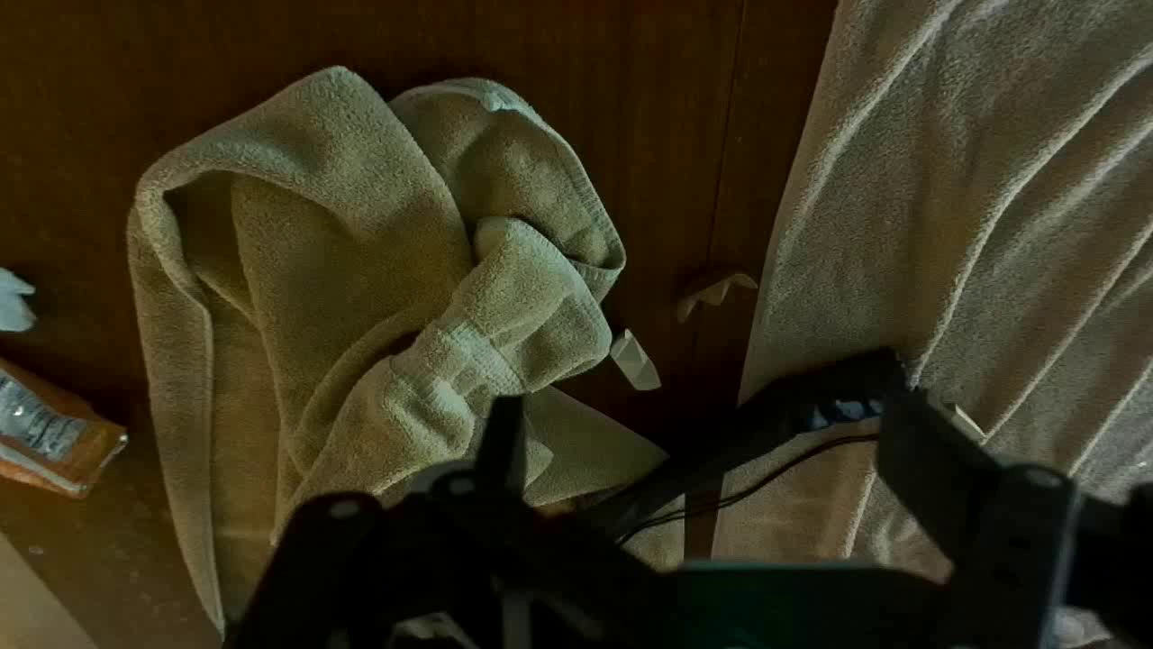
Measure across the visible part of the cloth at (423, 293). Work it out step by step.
True span ≈ 44.4 cm
Edge pixels: (151, 391), (612, 227)
Span in the image = √((612 - 151)² + (391 - 227)²) = 489 px
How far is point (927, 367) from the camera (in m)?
0.685
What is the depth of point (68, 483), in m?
0.620
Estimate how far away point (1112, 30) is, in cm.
48.9
